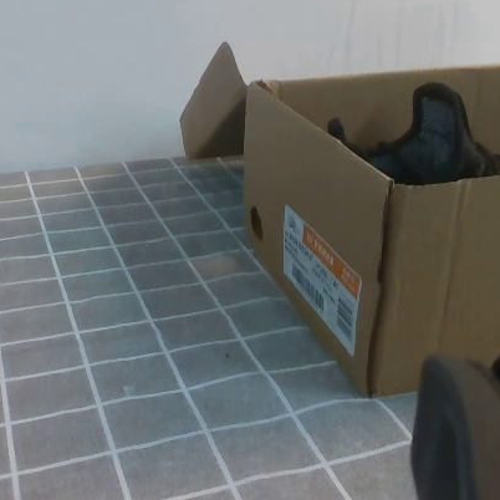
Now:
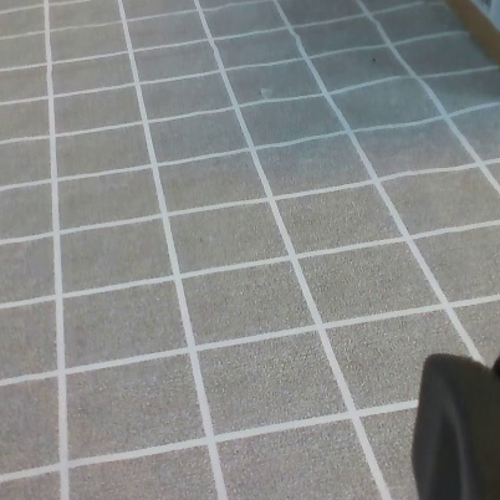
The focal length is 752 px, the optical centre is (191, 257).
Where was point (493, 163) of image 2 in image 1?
[336, 463]
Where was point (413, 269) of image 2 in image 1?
out of view
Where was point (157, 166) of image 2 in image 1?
[17, 474]
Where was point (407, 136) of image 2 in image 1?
[259, 435]
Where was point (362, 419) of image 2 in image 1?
out of view
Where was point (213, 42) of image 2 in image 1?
[79, 336]
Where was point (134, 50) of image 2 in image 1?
[2, 344]
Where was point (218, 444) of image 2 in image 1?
out of view
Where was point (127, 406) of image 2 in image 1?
out of view
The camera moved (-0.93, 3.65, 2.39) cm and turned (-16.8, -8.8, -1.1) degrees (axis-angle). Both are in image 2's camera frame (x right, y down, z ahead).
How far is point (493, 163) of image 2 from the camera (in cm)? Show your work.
Same point in image 1: (336, 463)
Lens distortion: small
Corrected for the turn = (336, 463) rotated by (16.8, 8.8, 1.1) degrees = (451, 245)
Disparity in y = 245 - 163 = 82 px
Pixels from centre = 245 - 257 = -12 px
Depth = (focal length × move down - pixels from centre × move ahead) / disparity = (752 × 3.65 - (-12) × 2.39) / 82 = (2744.8 - (-28.68)) / 82 = 2773.48 / 82 = 33.8 cm
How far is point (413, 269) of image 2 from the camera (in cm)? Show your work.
Same point in image 1: out of view, so can't triangulate
Depth by eye ≈ 30.2 cm
